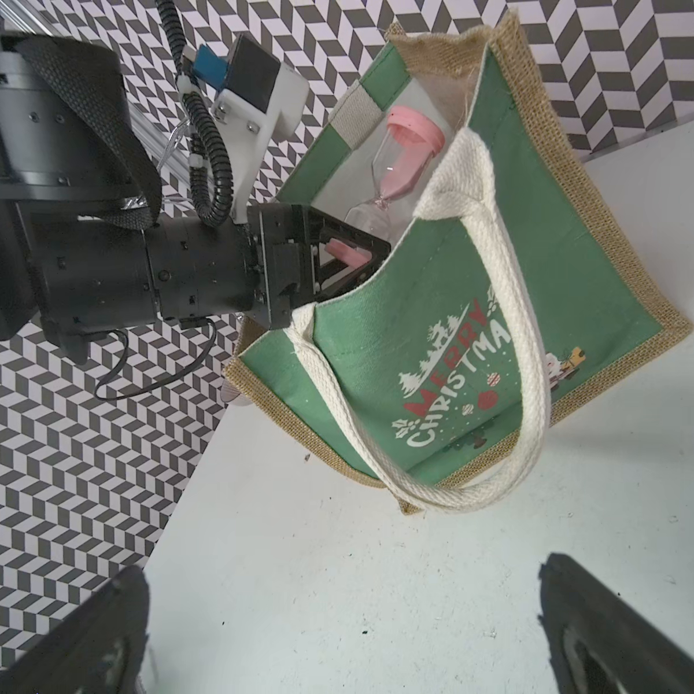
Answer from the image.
What vertical jog, in the gripper's own frame, puts the fingertips in line with the pink hourglass at (413, 143)? No need to be exact. Spell it out.

Nine centimetres up.

Sideways, where's the canvas bag at (420, 377) compared to the fingertips? No need to be exact. Spell it out.

Six centimetres right.

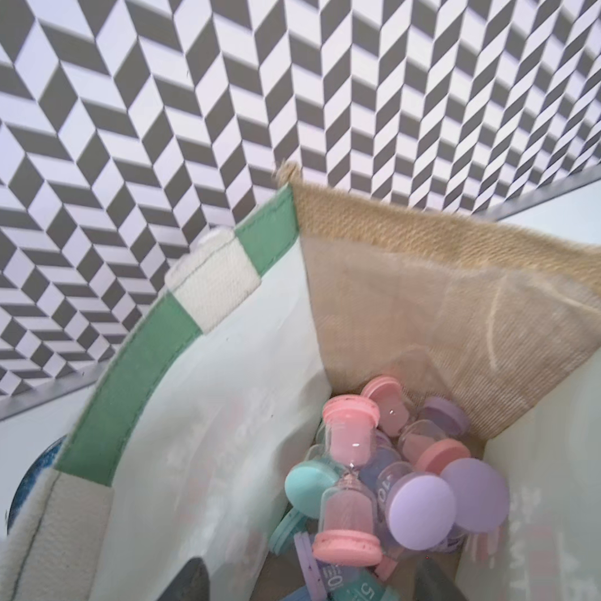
Sideways, where's the canvas bag at (573, 341) compared to the fingertips? No need to be exact. Spell it out.

Fourteen centimetres right.

